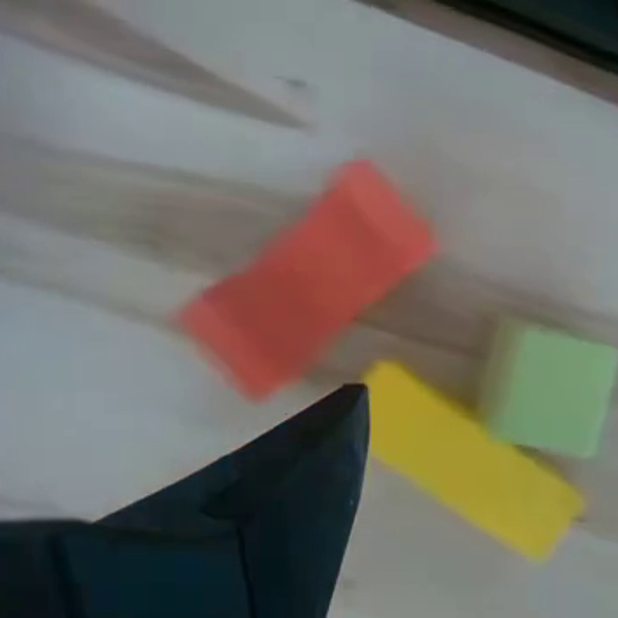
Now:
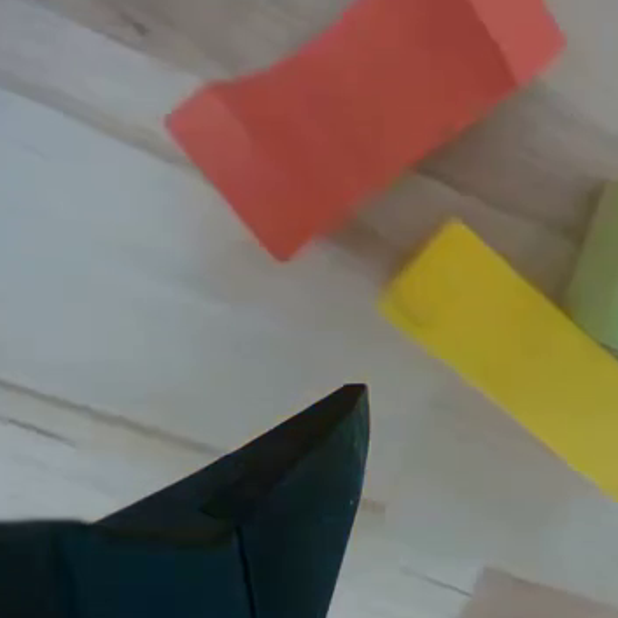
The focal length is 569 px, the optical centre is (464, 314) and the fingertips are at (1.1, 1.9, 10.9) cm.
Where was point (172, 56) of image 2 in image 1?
[180, 265]
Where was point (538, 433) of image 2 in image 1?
[464, 513]
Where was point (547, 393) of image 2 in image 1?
[467, 481]
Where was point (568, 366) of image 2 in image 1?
[481, 460]
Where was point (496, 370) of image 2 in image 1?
[426, 467]
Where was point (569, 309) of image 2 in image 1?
[479, 414]
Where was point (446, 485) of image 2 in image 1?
[401, 562]
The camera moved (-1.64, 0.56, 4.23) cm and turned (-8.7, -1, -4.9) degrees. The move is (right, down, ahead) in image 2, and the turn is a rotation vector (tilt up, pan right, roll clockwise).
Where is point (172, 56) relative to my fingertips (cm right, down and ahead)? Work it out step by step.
Match in image 1: (180, 265)
Lens distortion: small
Corrected for the turn = (180, 265) rotated by (8.7, 1, 4.9) degrees = (194, 153)
Parallax in y = 153 - 56 = 97 px
Pixels from centre = 153 - 314 = -161 px
Depth = (focal length * move down - pixels from centre * move ahead) / parallax = (569 * 0.56 - (-161) * 4.23) / 97 = (318.64 - (-681.03)) / 97 = 999.67 / 97 = 10.3 cm
Right of the camera = (x - centre x) * depth / focal length = (172 - 464) * 10.3 / 569 = -5.3 cm
Down from the camera = (y - centre y) * depth / focal length = (56 - 314) * 10.3 / 569 = -4.7 cm
Offset = (right, down, depth) - fingertips = (-5.3, -4.7, 10.3) - (1.1, 1.9, 10.9) = (-6.4, -6.6, -0.6) cm
Between the fingers? no
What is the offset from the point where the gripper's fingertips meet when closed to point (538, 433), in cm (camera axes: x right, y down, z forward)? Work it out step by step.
Match in image 1: (464, 513)
Lens distortion: small
Corrected for the turn = (464, 513) rotated by (8.7, 1, 4.9) degrees = (461, 420)
Parallax in x = 461 - 538 = -77 px
Pixels from centre = 461 - 464 = -3 px
Depth = (focal length * move right - pixels from centre * move ahead) / parallax = (569 * (-1.64) - (-3) * 4.23) / (-77) = (-933.16 - (-12.69)) / (-77) = -920.47 / (-77) = 12.0 cm
Right of the camera = (x - centre x) * depth / focal length = (538 - 464) * 12.0 / 569 = 1.6 cm
Down from the camera = (y - centre y) * depth / focal length = (433 - 314) * 12.0 / 569 = 2.5 cm
Offset = (right, down, depth) - fingertips = (1.6, 2.5, 12.0) - (1.1, 1.9, 10.9) = (0.5, 0.6, 1.1) cm
Between the fingers? maybe
